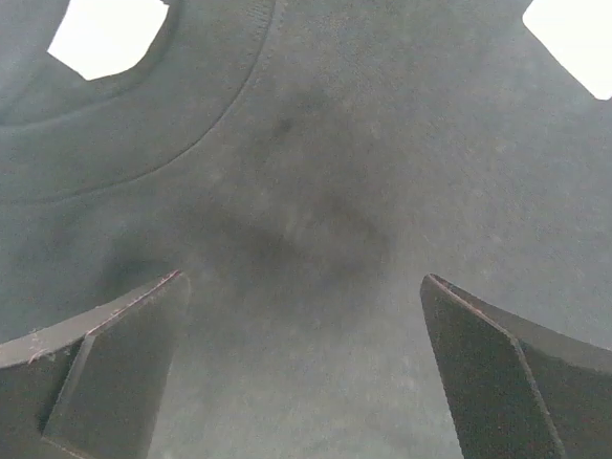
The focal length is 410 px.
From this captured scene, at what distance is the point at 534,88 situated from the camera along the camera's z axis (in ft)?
0.50

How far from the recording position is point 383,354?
190 mm

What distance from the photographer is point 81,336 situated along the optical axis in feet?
0.25

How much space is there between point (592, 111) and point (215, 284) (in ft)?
0.53

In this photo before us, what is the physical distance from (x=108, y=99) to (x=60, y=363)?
3.79 inches

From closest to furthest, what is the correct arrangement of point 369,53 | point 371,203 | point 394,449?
point 369,53 < point 371,203 < point 394,449

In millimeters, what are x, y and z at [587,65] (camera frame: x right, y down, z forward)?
(104, -61, 151)

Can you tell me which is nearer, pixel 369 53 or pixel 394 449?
pixel 369 53

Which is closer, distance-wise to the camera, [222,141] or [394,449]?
[222,141]

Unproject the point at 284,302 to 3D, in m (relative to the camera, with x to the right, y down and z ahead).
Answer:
(-0.009, 0.030, 0.172)

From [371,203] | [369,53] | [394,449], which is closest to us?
[369,53]

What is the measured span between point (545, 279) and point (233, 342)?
14.4 centimetres

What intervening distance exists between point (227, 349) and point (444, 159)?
11.9 cm

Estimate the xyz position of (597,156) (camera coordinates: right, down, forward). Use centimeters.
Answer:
(11.9, -3.0, 16.6)

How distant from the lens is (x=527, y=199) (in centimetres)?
16.9

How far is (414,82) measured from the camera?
14.4 cm

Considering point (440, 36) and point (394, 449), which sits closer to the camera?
point (440, 36)

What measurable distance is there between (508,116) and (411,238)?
5.9cm

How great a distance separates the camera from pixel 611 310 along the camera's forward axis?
20.1 centimetres

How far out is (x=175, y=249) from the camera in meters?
0.16

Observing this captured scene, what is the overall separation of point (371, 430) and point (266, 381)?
6.5cm

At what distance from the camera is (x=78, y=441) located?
0.07 meters

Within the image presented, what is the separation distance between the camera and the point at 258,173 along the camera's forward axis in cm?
14.9
